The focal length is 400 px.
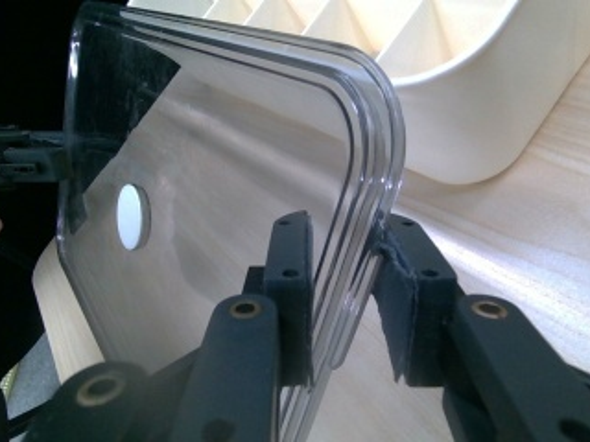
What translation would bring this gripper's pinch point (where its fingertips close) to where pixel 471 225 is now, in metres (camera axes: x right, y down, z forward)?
(0.061, -0.004, 0.051)

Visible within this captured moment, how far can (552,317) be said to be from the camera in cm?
13.5

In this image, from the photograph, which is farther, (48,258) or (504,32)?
(48,258)

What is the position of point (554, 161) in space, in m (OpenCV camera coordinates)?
(0.104, -0.024, 0.156)

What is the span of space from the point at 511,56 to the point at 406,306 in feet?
0.294

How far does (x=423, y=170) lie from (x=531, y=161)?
43mm

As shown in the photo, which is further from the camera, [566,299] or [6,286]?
[6,286]

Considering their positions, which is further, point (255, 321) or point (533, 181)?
point (533, 181)

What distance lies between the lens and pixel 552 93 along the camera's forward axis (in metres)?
0.154

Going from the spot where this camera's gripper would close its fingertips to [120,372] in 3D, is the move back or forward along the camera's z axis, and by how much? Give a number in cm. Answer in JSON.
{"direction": "back", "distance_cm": 5.3}

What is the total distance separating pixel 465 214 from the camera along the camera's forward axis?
0.546 feet

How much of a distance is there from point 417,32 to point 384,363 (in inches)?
5.55

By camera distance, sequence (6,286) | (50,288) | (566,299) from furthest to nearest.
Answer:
(6,286)
(50,288)
(566,299)

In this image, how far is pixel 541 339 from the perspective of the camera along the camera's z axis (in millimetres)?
60

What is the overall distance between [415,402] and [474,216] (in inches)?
3.06

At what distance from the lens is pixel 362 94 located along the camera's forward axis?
3.73 inches

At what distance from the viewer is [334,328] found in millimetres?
97

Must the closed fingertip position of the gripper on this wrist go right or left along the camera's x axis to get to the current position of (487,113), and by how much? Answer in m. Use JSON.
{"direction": "right", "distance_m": 0.051}

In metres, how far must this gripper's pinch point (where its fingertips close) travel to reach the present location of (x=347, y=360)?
0.079

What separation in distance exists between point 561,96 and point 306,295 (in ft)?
0.516

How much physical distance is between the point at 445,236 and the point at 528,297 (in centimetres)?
3.9

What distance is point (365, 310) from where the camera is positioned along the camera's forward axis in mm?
174

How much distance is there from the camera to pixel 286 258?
0.272 ft

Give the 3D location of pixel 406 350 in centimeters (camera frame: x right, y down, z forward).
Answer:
(2.2, 2.5, 7.7)

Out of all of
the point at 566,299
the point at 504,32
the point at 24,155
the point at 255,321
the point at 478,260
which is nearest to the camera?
the point at 255,321

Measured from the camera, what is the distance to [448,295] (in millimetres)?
73

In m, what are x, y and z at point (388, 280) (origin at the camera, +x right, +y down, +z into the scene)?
(0.021, 0.013, 0.089)
